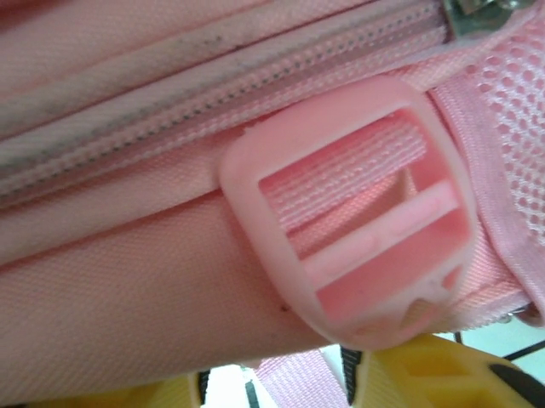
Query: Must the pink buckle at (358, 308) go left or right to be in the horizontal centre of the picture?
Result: Left
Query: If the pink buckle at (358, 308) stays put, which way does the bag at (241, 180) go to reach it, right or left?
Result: Right
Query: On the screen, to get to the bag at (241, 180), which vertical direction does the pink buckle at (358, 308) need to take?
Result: Up
